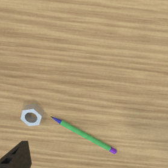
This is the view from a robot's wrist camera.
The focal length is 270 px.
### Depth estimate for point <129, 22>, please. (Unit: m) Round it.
The camera is 0.30 m from point <129, 22>.

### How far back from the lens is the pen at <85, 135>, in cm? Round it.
The depth is 38 cm.

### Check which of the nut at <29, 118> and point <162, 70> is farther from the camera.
Looks like the nut at <29, 118>.

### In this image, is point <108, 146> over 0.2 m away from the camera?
yep

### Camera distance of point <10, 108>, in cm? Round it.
Looks like 38 cm.

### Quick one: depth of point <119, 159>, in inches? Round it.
I'd say 16 in.

